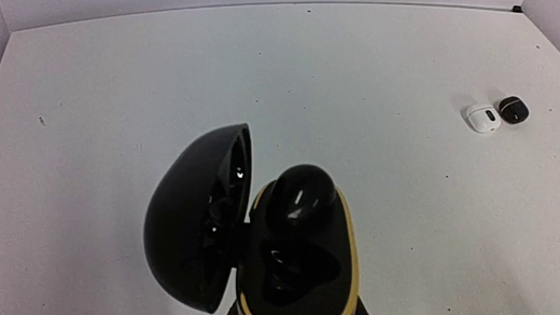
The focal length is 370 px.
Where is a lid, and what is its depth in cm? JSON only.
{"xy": [197, 207], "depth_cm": 7.3}
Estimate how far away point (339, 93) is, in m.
0.478
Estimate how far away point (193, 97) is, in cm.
42.7
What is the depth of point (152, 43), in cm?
47.6
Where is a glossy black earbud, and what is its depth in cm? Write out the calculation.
Pixel: (303, 195)
Opposite edges: (269, 199), (334, 199)
Size in the image = 334 − 269 = 65 px
True size ≈ 1.5 cm
Distance from the camera = focal length × true size ÷ size in the image = 370 × 1.5 ÷ 65 = 8.5 cm
